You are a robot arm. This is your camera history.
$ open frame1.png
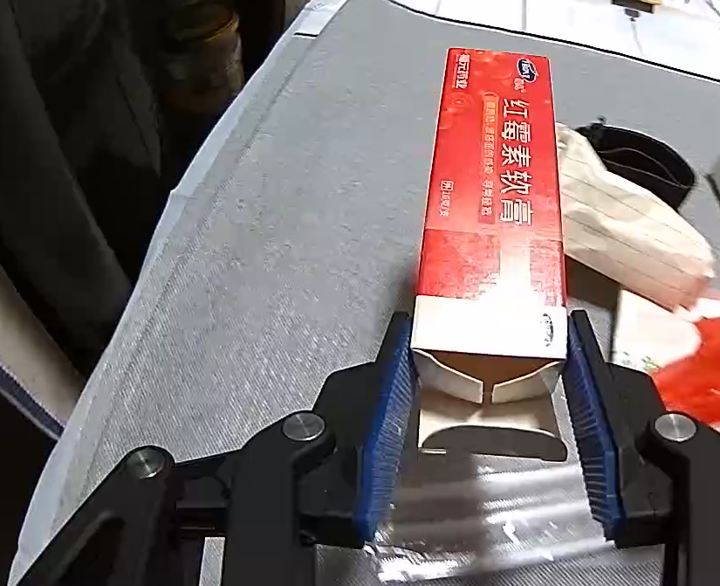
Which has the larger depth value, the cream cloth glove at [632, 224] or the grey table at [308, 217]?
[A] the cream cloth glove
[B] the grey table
B
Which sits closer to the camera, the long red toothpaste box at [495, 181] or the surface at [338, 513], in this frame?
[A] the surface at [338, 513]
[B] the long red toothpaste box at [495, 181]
A
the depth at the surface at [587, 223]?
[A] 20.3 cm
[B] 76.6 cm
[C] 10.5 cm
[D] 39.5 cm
A
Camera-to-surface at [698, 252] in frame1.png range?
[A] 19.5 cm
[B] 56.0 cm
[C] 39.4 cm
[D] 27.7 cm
A
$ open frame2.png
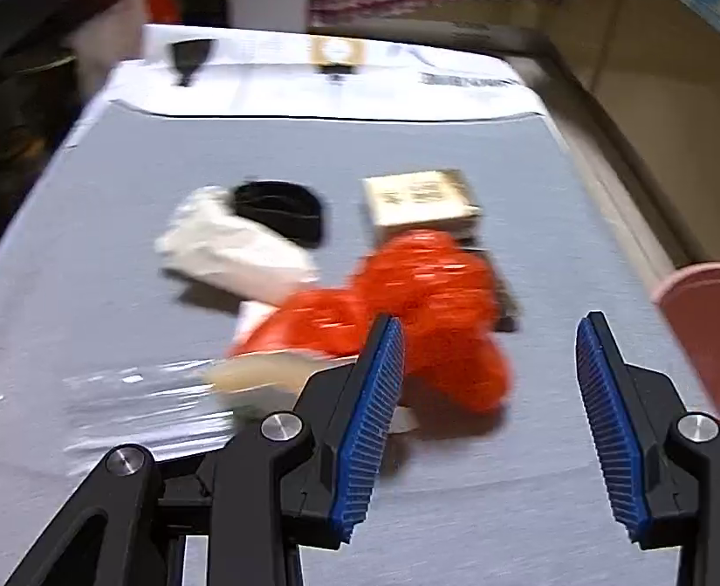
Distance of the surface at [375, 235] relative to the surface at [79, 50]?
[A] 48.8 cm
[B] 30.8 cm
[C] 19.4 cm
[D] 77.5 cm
A
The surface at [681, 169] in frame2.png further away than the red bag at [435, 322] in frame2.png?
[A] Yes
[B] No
A
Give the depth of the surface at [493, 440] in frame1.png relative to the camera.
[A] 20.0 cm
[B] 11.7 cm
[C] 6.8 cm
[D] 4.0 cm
B
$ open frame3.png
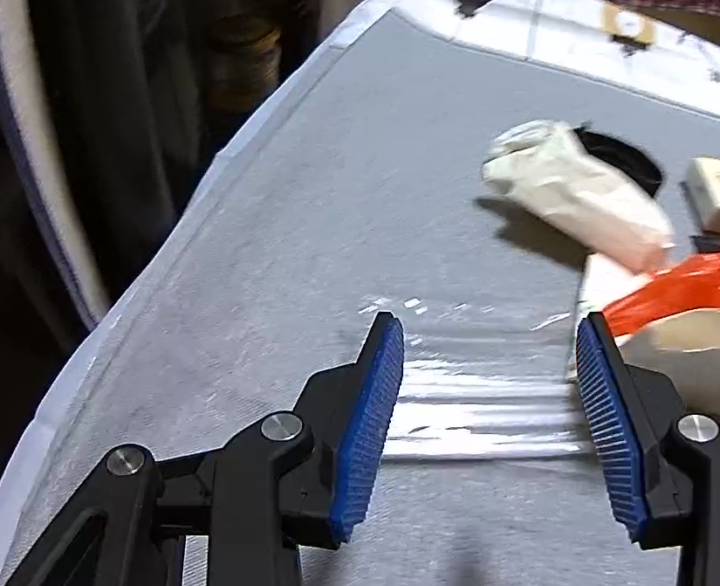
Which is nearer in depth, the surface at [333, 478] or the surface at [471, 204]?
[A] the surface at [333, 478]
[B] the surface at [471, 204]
A
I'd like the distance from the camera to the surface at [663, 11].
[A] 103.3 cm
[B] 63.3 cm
A
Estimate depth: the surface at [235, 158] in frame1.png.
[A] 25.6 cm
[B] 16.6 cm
A
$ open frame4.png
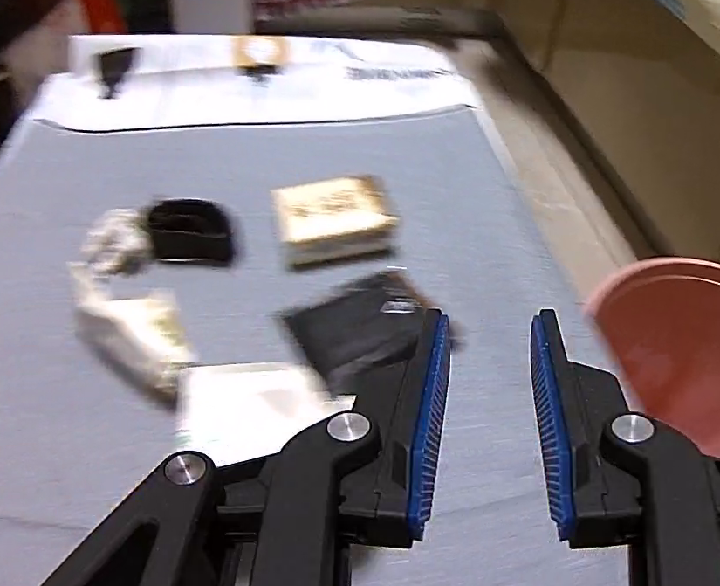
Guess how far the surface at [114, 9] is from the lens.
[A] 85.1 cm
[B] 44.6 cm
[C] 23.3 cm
A
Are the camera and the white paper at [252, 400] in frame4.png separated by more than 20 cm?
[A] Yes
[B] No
A
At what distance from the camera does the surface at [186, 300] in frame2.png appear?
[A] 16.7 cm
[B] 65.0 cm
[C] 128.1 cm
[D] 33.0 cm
D
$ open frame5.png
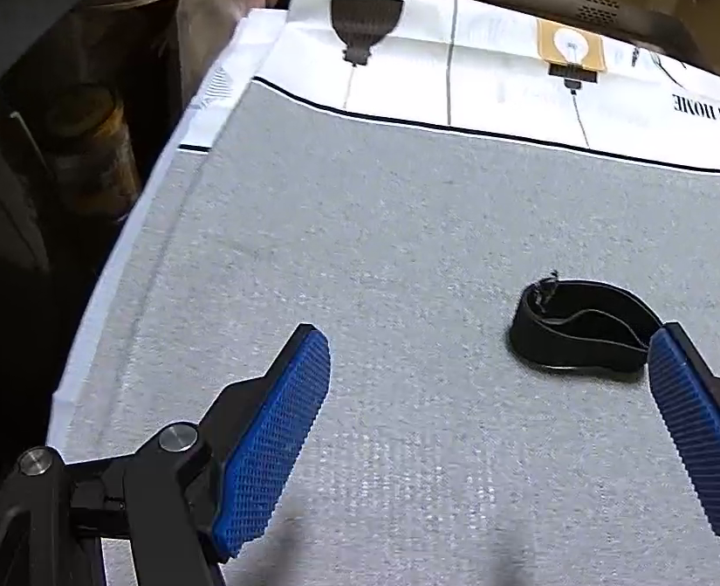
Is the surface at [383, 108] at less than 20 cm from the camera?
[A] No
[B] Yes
A
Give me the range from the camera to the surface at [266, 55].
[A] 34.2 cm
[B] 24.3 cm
A
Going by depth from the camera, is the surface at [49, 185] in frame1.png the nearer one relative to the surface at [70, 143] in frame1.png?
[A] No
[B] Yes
B
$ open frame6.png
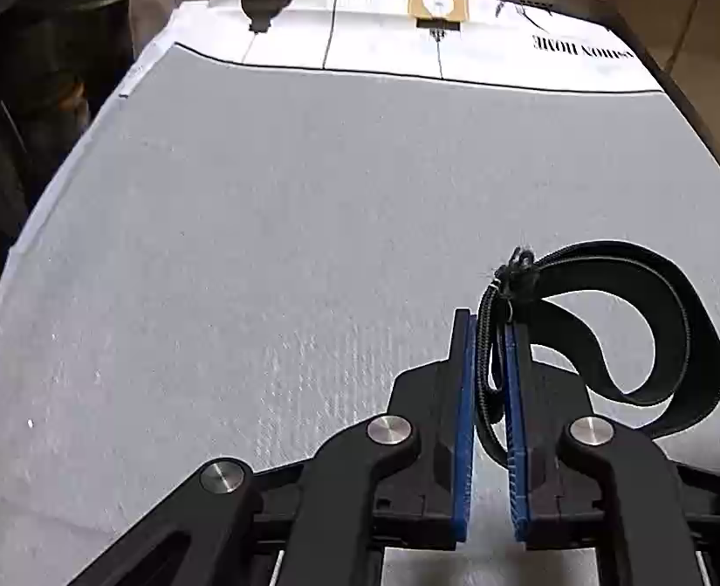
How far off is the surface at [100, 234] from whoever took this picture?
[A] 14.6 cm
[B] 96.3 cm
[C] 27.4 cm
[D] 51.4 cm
C
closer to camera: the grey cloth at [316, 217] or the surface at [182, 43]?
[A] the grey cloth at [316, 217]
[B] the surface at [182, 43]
A
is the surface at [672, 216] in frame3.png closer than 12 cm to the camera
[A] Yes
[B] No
B
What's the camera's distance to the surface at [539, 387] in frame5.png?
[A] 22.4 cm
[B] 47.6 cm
A
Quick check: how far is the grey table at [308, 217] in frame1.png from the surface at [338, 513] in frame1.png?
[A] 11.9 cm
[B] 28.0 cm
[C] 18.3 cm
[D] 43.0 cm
C
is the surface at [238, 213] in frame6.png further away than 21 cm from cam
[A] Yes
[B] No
A
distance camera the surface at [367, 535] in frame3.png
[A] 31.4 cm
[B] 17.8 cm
B
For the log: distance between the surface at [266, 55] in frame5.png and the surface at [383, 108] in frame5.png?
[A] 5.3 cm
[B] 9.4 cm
B
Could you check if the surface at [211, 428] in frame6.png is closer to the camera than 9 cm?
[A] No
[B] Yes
A
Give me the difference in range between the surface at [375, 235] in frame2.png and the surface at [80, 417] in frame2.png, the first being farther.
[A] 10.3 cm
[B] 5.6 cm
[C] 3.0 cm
A
